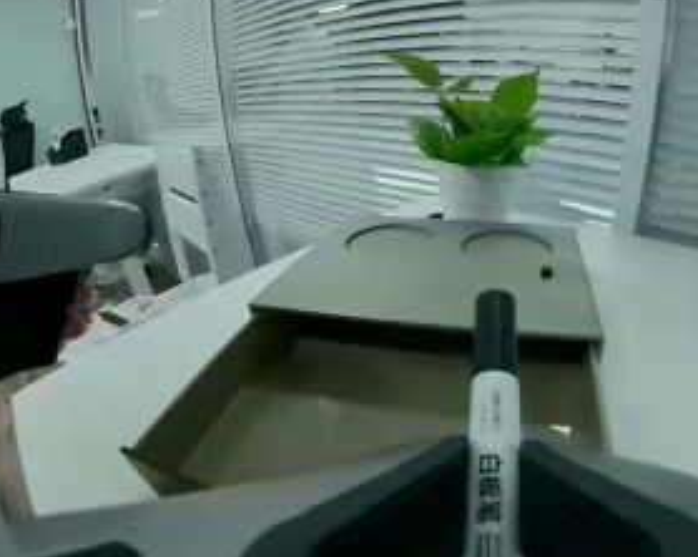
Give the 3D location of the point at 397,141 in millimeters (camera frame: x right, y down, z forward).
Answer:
(79, -250, 677)

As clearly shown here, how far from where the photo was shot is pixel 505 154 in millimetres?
380

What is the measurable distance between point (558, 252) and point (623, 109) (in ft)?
0.868

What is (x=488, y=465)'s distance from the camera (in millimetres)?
101

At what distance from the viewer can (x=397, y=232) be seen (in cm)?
37.6

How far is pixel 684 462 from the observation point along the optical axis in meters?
0.144

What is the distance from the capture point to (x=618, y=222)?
0.413 meters

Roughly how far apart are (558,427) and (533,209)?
42.0 cm

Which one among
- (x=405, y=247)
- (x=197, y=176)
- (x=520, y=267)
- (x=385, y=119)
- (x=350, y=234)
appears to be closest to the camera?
(x=520, y=267)

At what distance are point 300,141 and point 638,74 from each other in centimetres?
73.5

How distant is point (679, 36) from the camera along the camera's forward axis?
0.276 metres

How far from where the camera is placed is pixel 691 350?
0.210 metres

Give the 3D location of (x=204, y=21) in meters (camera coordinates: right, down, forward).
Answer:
(-0.445, -0.675, 0.974)

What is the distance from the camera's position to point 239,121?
1.081 metres

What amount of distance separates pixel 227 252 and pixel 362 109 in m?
0.490

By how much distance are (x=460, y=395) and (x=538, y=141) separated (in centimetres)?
28.7

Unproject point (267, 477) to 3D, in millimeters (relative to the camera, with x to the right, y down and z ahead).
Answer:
(-51, 109, 211)

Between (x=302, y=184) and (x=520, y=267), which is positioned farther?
(x=302, y=184)

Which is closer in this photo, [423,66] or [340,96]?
[423,66]

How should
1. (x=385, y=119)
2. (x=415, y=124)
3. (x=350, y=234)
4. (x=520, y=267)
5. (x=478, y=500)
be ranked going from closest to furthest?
(x=478, y=500), (x=520, y=267), (x=350, y=234), (x=415, y=124), (x=385, y=119)

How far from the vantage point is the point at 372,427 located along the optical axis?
22.9 centimetres

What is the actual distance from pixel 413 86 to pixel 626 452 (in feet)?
2.026

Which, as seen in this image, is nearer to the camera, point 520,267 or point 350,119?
point 520,267
